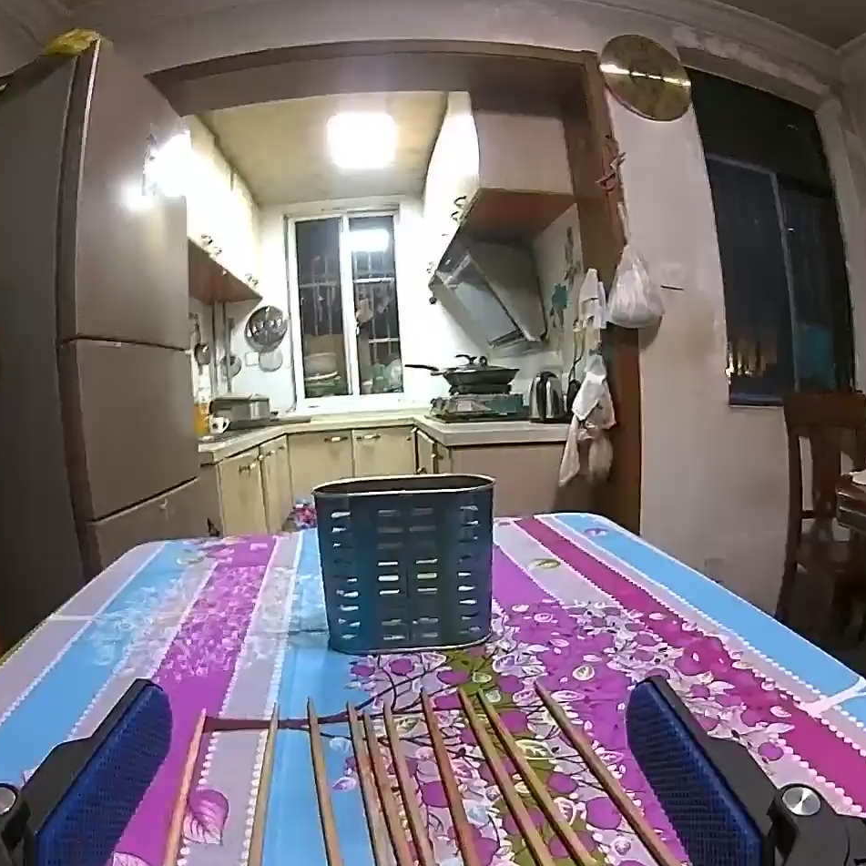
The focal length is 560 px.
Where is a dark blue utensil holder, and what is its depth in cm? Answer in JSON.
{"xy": [405, 548], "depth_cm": 45.5}
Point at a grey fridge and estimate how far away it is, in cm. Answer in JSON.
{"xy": [35, 207], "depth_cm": 82.4}
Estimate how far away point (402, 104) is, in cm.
210.7
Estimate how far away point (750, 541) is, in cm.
172.5
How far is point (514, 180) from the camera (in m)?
1.707
